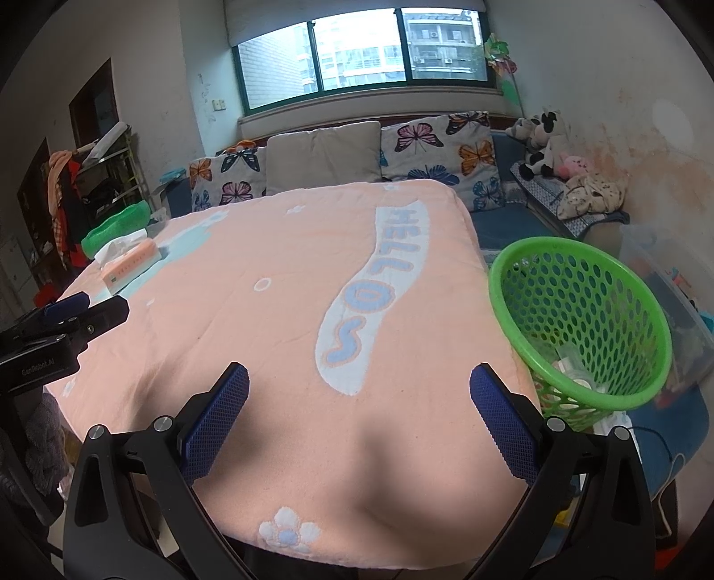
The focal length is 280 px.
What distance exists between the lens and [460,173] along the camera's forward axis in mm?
1114

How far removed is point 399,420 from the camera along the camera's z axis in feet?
0.606

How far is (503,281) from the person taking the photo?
0.288m

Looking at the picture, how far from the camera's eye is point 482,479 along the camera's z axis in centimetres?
13.5

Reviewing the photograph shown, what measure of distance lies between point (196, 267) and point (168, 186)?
157.2cm

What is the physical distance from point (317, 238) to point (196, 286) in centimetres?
21.2

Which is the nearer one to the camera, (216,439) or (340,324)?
(216,439)

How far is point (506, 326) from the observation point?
0.736 ft

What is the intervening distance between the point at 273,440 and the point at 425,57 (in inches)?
92.83

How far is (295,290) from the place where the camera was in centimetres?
33.3

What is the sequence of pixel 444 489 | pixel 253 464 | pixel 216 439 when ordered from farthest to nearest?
1. pixel 253 464
2. pixel 444 489
3. pixel 216 439

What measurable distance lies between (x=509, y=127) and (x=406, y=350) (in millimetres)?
1453

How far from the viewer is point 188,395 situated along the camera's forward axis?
0.711 feet

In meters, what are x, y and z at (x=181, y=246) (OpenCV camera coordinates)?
(-0.412, -0.097, 0.540)

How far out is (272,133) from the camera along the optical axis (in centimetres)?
185.9

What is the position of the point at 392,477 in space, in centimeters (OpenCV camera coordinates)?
(2.2, 12.6, 15.0)

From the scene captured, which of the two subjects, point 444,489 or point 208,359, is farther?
point 208,359
